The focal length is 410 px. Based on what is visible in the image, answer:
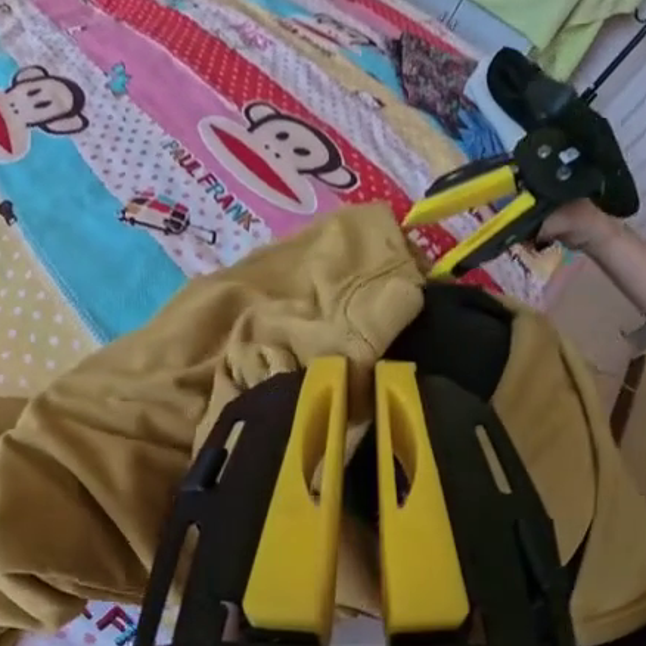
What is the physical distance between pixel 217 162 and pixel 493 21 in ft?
5.876

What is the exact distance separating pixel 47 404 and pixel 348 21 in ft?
3.173

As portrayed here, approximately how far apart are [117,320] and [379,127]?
47.5 cm

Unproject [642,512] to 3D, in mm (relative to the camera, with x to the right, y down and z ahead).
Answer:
(252, 145, 244)

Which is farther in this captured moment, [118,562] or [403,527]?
[118,562]

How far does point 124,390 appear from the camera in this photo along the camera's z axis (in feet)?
0.779

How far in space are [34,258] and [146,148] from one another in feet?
0.630

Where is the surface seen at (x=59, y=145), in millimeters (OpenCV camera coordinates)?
(-310, -212, 418)

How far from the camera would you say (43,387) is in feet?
0.915

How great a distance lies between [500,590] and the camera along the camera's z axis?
5.7cm

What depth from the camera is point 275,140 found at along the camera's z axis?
0.511 metres

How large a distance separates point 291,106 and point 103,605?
2.003 ft

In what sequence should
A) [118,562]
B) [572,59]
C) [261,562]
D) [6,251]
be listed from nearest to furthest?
[261,562] < [118,562] < [6,251] < [572,59]

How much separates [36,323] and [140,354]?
13.3 cm

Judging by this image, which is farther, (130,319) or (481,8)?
(481,8)

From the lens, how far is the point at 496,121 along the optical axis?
2.157 ft

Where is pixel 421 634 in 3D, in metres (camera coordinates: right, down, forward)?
(0.015, 0.050, 0.053)

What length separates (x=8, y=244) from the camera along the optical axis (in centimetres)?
33.4

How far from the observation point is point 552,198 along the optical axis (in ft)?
0.898

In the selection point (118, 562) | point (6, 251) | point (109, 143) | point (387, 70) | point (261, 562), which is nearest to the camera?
point (261, 562)

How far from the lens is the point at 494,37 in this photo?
1.540 meters

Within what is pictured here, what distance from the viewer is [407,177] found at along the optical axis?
1.817 ft

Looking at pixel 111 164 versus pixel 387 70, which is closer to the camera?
pixel 111 164
